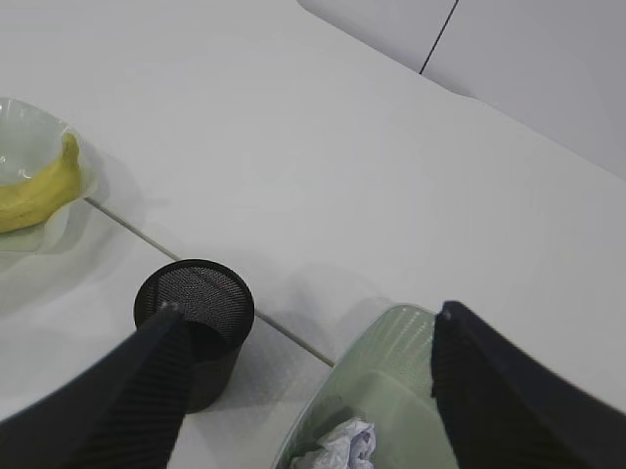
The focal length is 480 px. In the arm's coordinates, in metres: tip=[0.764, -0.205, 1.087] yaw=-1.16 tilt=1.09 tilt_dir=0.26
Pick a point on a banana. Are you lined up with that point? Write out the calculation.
Banana: pixel (39, 191)
Going straight down, the gripper lands: below the image
Error right in the image ≈ -0.166 m
Error up in the image ≈ 0.235 m
Image right, in the arm's axes = (cos(yaw), sin(yaw)) = (cos(-1.16), sin(-1.16)) = (0.399, -0.917)
Image up, in the arm's axes = (-sin(yaw), cos(yaw)) = (0.917, 0.399)
Move = error right × image right + error up × image up = -0.166 × (0.399, -0.917) + 0.235 × (0.917, 0.399) = (0.149, 0.246) m
Target = tip + move = (0.764, -0.205) + (0.149, 0.246) = (0.913, 0.041) m
Length of the move = √(0.149² + 0.246²) = 0.288 m
Lined up (within 0.02 m)? 0.288 ≥ 0.02, so no
